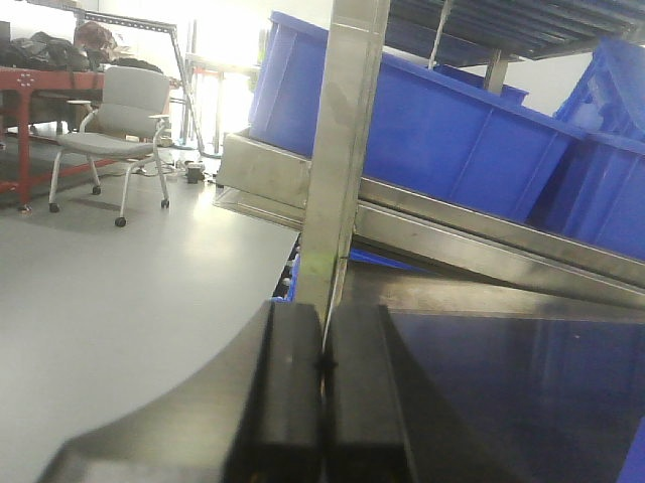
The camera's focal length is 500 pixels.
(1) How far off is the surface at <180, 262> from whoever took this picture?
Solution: around 2.158 metres
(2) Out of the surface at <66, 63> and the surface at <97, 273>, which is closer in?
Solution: the surface at <97, 273>
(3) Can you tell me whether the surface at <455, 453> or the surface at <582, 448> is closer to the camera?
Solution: the surface at <455, 453>
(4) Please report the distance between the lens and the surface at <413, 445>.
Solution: around 0.070 metres
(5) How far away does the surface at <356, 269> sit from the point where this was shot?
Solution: around 0.609 metres
